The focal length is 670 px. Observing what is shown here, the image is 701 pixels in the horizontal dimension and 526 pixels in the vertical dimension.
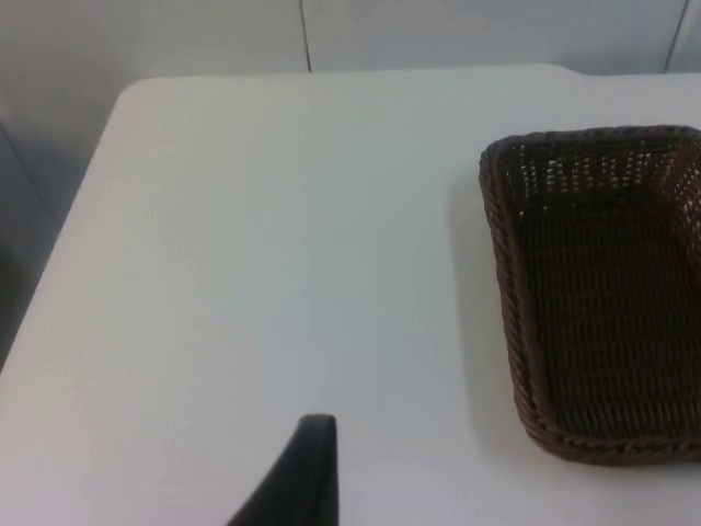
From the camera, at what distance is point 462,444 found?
18.18 inches

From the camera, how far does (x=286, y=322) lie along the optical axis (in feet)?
1.755

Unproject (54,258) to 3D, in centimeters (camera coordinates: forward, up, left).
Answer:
(59.3, 1.5, 26.3)

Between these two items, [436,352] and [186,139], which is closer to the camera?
[436,352]

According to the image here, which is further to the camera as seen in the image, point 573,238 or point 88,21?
point 88,21

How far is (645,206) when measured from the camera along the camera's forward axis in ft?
1.936

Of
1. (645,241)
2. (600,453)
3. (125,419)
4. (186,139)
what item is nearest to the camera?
(600,453)

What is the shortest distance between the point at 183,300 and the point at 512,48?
1.478ft

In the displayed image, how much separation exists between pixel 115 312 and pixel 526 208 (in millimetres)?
361

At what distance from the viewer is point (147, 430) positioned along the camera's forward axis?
1.575ft

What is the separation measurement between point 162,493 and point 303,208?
279 mm

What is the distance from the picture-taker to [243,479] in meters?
0.453

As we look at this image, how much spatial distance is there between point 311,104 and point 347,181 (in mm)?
129

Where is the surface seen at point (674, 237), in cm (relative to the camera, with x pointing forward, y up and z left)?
(56.4, 3.2, -26.6)

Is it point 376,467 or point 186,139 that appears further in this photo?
point 186,139

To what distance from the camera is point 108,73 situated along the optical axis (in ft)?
2.523

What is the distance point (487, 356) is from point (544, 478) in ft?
0.320

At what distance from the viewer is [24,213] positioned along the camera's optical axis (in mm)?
905

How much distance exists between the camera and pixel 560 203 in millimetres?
597

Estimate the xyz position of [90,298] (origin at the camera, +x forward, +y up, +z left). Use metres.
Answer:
(0.561, -0.019, 0.219)

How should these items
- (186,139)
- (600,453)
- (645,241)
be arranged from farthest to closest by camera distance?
(186,139), (645,241), (600,453)

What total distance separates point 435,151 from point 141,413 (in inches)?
14.39

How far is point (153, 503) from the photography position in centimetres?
44.5
